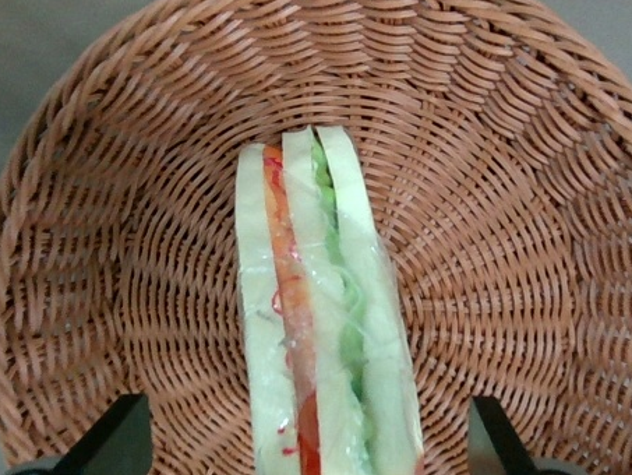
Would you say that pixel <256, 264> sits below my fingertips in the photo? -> No
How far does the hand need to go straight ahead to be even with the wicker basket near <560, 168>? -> 8 cm
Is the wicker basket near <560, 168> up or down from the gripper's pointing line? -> Up
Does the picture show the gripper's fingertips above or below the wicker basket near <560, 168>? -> Below
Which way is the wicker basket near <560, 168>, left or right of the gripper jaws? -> Right
